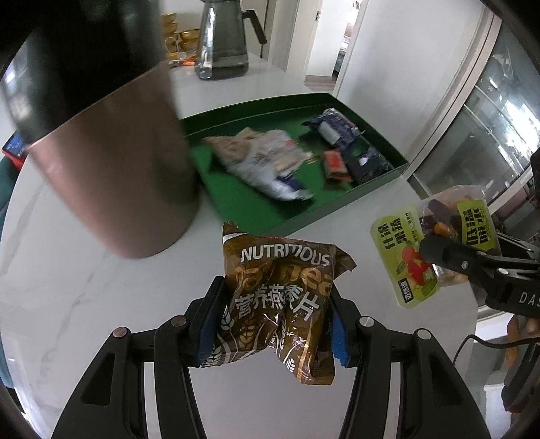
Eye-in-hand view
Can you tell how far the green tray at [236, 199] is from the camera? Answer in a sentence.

The green tray at [236, 199] sits about 239 mm away.

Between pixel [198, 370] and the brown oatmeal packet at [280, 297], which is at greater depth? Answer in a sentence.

Pixel [198, 370] is the more distant one.

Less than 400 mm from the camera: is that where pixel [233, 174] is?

Yes.

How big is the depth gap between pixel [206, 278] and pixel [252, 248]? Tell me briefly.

Something like 94 mm.

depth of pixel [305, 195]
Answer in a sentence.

That's 217 mm.

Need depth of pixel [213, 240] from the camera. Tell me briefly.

Looks like 213 mm.

